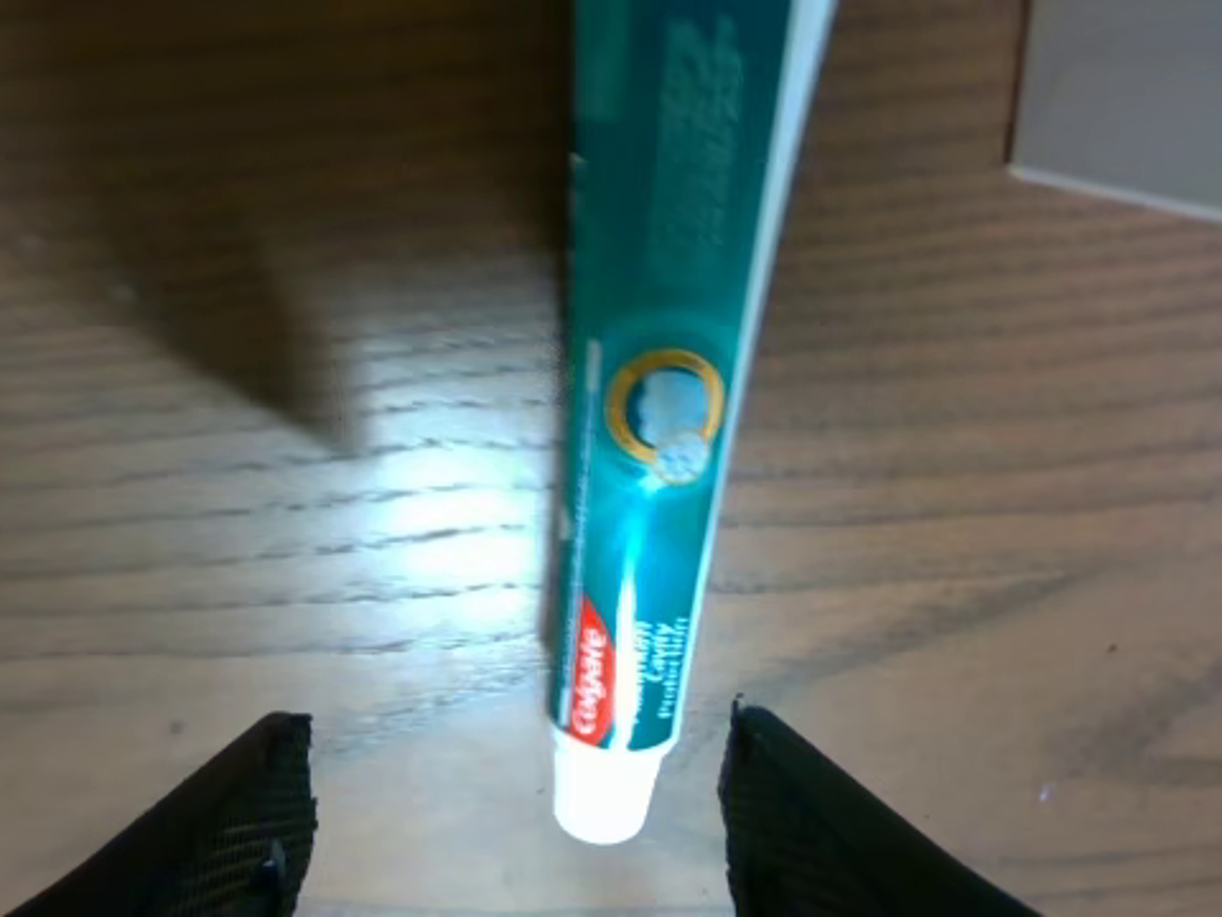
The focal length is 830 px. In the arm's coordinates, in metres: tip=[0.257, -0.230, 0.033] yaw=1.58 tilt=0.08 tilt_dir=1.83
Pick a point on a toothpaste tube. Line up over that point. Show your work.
Toothpaste tube: at (693, 67)
Spot straight below the gripper: (473, 558)
Offset right in the picture ~ 0.024 m
Offset up in the picture ~ 0.072 m
Picture right, in the arm's axes = (cos(yaw), sin(yaw)) = (cos(1.58), sin(1.58)) = (-0.009, 1.000)
Picture up, in the arm's axes = (-sin(yaw), cos(yaw)) = (-1.000, -0.009)
Move = offset right * picture right + offset up * picture up = 0.024 * (-0.009, 1.000) + 0.072 * (-1.000, -0.009) = (-0.072, 0.023) m
Goal = tip + move = (0.257, -0.230) + (-0.072, 0.023) = (0.185, -0.207) m
Length of the move = sqrt((-0.072)**2 + 0.023**2) = 0.076 m
Lined up to begin with (within 0.02 m)? 0.076 >= 0.02, so no
